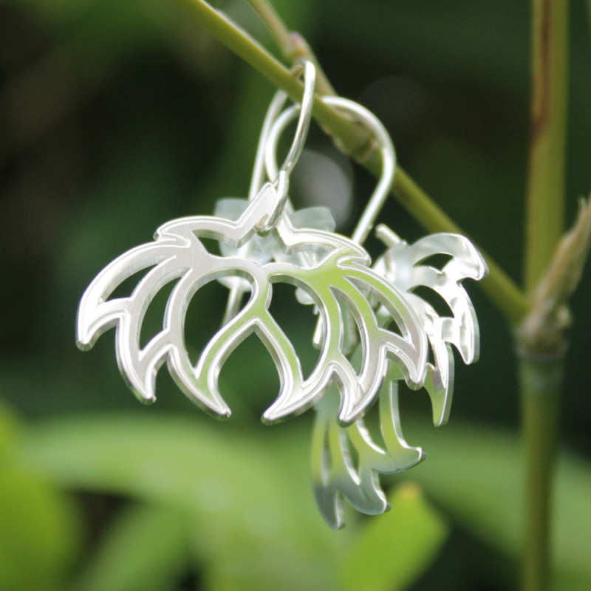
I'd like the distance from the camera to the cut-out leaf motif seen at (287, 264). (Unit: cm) 8.8
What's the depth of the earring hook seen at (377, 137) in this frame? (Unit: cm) 9.9
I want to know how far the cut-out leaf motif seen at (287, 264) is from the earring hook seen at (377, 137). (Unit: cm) 1.8
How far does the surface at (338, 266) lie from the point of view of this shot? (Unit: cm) 8.7
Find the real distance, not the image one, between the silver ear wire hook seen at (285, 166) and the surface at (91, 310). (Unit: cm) 2.0
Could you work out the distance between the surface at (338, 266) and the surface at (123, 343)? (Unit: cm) 1.8
